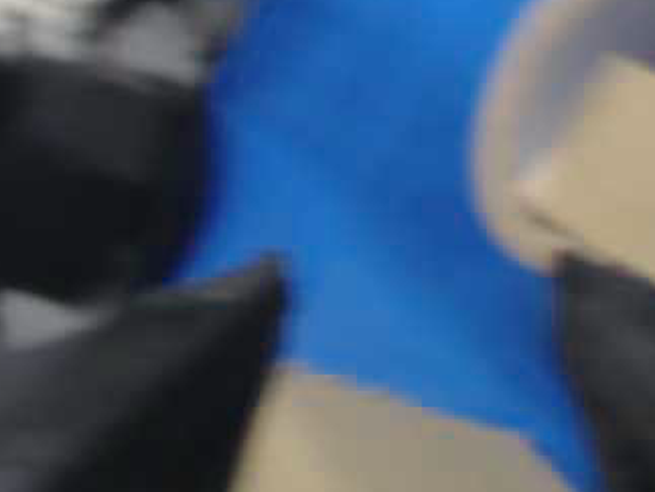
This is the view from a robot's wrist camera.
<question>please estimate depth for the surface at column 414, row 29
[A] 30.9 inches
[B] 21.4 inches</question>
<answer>B</answer>
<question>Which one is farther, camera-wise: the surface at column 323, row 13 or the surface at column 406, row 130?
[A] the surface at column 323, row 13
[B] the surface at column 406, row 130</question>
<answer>A</answer>
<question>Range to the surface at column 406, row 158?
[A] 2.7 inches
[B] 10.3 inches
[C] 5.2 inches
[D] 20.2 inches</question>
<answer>D</answer>
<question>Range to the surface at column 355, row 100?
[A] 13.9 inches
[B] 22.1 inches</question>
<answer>B</answer>
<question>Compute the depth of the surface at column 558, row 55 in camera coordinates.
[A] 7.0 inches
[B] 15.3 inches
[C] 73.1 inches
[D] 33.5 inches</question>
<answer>B</answer>
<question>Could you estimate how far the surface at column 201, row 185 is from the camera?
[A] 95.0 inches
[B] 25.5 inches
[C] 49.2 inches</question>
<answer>B</answer>
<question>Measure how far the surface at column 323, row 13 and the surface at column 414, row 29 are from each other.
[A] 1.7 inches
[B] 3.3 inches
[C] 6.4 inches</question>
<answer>B</answer>
